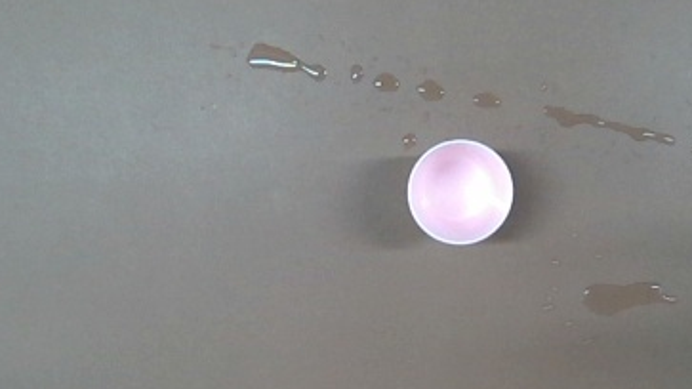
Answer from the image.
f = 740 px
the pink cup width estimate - 8.0 cm
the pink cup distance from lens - 60.8 cm
